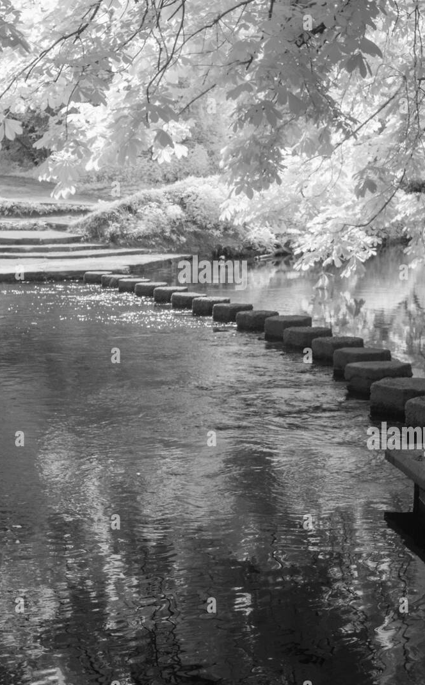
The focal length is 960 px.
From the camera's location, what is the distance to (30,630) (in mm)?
4354

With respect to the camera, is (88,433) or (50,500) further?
(88,433)

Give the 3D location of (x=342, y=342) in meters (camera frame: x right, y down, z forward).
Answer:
(1.48, 0.00, 10.99)

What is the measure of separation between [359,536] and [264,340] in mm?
7172

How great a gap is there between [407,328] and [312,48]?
7810 mm

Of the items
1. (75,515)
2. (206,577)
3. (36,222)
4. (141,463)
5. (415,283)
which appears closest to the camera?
(206,577)

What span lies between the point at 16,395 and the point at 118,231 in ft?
60.8

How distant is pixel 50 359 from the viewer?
11.0 meters

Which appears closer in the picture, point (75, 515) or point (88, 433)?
point (75, 515)

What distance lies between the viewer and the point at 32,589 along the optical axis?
4.79m

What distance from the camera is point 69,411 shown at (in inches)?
336

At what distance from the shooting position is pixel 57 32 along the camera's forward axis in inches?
303

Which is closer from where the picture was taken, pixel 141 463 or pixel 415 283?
pixel 141 463

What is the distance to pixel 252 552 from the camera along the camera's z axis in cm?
528

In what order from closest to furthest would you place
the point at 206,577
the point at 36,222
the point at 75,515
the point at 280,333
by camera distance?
the point at 206,577
the point at 75,515
the point at 280,333
the point at 36,222

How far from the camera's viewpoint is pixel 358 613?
4.53 m

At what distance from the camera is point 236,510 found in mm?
5973

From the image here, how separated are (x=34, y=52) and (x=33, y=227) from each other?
19366 mm

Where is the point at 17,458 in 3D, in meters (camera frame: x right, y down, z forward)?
(-1.42, 0.84, 7.06)

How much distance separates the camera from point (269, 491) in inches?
249

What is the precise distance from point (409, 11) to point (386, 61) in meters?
0.59

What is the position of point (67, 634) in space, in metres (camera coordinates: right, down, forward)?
(-0.64, 1.29, 4.32)

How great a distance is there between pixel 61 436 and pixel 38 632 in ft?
11.2
